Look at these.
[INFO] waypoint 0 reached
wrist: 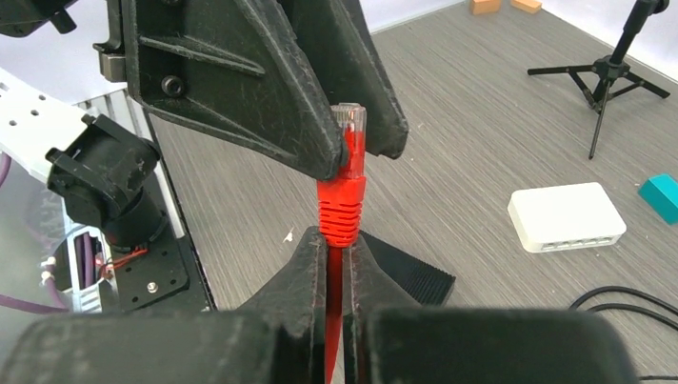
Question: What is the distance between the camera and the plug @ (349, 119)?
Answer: 0.117 metres

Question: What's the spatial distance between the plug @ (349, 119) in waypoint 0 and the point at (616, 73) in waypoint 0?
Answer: 0.541 metres

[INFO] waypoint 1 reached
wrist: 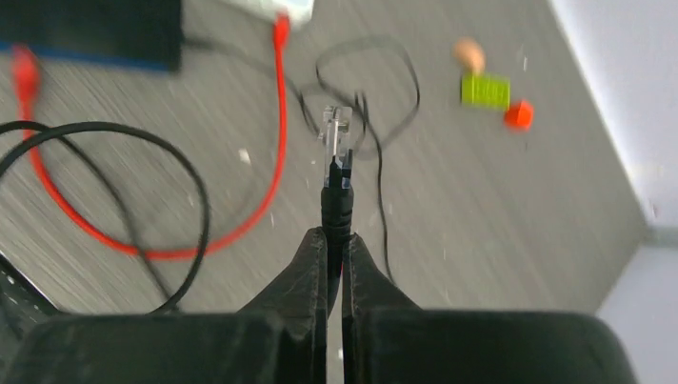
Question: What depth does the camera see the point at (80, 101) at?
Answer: 0.327 metres

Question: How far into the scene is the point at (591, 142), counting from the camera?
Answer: 0.638 metres

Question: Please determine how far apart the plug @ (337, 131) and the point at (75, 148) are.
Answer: 0.293 metres

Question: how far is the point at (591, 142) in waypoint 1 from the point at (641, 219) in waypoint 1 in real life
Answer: 0.191 metres

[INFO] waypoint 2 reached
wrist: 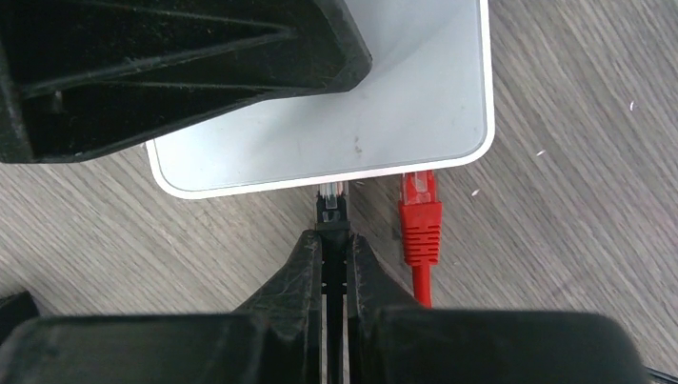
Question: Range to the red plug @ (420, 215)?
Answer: 0.132 metres

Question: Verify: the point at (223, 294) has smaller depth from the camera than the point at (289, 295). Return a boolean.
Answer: false

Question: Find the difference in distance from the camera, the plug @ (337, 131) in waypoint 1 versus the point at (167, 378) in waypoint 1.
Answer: 0.087 metres

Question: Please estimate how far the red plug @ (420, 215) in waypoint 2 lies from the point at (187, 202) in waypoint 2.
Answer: 0.082 metres

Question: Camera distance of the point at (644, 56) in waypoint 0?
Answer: 0.631 metres

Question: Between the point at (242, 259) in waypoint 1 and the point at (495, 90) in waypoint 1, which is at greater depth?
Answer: the point at (495, 90) in waypoint 1

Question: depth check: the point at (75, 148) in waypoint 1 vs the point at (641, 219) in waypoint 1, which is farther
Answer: the point at (641, 219) in waypoint 1

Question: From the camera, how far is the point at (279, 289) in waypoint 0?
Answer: 0.090 metres

